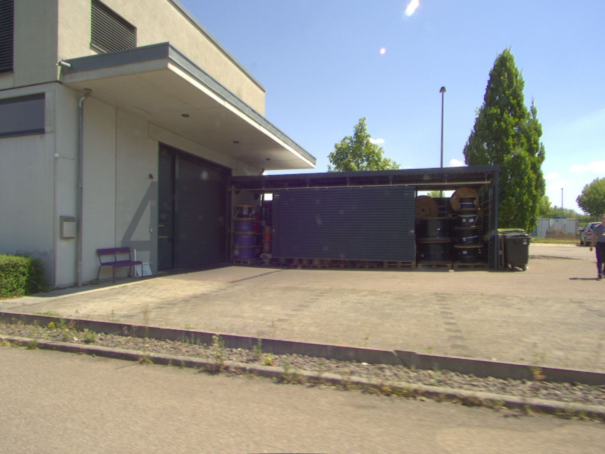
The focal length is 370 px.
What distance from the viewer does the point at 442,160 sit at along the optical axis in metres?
19.3

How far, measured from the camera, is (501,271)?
42.5 feet

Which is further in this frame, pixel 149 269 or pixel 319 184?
pixel 319 184

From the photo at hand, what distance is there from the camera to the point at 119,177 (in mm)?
10351

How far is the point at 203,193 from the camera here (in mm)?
15411

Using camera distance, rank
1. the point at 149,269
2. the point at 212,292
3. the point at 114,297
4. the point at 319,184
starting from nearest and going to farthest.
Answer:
the point at 114,297, the point at 212,292, the point at 149,269, the point at 319,184

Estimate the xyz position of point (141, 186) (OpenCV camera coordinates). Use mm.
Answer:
(-4929, -1195, 11214)

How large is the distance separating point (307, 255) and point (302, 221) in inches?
53.5

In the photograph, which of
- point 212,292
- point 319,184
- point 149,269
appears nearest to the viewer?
point 212,292

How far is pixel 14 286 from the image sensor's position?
7568 mm

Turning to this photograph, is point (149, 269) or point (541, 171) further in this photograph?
point (541, 171)

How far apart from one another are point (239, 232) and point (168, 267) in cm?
405

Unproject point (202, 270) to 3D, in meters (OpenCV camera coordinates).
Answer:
(-3.62, 1.51, 13.28)

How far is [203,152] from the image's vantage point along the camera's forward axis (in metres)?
14.5

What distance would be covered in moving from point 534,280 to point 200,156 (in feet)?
39.0

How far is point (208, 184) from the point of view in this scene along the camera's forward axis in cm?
1562

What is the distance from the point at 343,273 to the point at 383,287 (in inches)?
148

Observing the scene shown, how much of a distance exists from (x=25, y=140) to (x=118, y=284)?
4062 millimetres

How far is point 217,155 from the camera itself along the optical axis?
1557 centimetres

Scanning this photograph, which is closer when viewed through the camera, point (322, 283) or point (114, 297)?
point (114, 297)

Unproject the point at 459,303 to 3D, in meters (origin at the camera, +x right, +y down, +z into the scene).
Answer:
(3.05, 1.45, 7.35)

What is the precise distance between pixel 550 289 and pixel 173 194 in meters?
11.7

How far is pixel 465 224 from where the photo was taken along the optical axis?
13908 millimetres
